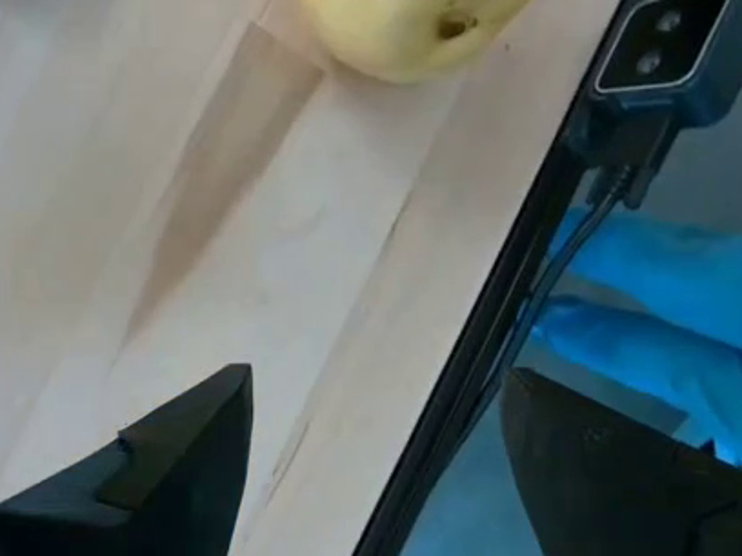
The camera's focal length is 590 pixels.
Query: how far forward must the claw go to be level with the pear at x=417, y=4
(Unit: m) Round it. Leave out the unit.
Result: 0.08
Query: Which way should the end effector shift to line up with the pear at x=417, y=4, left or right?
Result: right
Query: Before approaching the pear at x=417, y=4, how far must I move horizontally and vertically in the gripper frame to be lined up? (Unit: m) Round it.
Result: 0.01 right / 0.07 up
